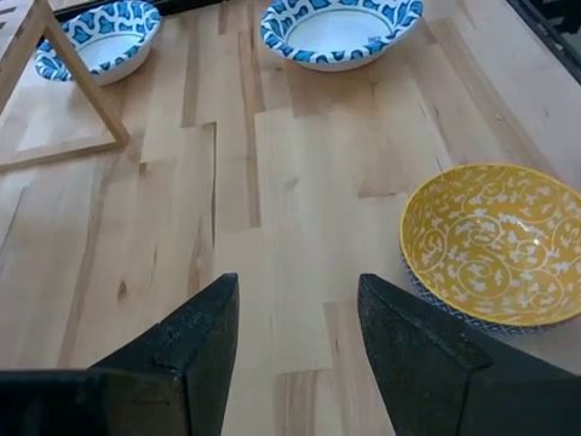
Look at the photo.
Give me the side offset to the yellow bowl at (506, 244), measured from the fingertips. 17.0 cm right
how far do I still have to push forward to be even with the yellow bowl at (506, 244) Roughly 17.1 cm
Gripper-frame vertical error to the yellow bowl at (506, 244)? 5.9 cm down
